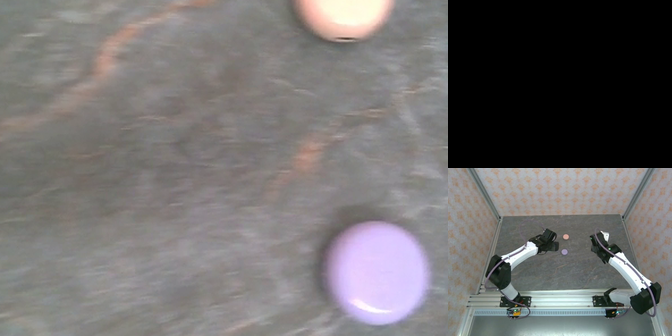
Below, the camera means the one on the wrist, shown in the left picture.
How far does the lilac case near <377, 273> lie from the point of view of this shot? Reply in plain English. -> The camera is separated from the lilac case near <377, 273> by 20.9 cm.
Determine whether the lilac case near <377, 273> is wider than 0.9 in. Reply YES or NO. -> YES
